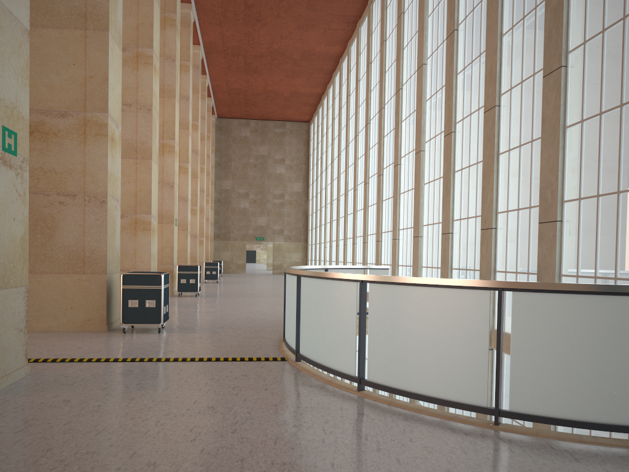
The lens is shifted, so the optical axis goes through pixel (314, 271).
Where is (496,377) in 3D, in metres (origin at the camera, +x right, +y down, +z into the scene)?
(2.19, 1.27, 6.55)

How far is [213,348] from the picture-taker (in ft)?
38.5

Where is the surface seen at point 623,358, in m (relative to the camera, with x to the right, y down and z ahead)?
(3.42, 0.96, 6.02)

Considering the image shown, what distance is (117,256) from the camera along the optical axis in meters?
15.2

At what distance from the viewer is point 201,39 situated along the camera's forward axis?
38292mm

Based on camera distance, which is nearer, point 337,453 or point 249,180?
point 337,453

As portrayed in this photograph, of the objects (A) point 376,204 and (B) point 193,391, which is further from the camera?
(A) point 376,204

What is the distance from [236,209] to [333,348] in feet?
176

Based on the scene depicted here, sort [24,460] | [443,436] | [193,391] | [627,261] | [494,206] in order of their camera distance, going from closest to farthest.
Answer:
1. [24,460]
2. [443,436]
3. [193,391]
4. [627,261]
5. [494,206]

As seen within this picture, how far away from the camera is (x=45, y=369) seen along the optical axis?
9.37 metres

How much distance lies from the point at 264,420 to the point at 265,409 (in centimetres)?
46

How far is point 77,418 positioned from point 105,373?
258 centimetres

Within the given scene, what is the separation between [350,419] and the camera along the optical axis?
677 cm

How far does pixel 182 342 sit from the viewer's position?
12463 mm

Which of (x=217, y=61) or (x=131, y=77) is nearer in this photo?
(x=131, y=77)

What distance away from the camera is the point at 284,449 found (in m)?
5.67

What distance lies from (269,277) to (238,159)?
640 inches

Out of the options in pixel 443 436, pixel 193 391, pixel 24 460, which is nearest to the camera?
pixel 24 460

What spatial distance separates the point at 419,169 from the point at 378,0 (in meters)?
13.6

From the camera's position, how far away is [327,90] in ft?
160

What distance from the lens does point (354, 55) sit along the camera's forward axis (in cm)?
3697

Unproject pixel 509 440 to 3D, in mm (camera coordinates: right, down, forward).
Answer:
(2179, 1890, 6073)

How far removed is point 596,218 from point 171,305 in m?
15.6
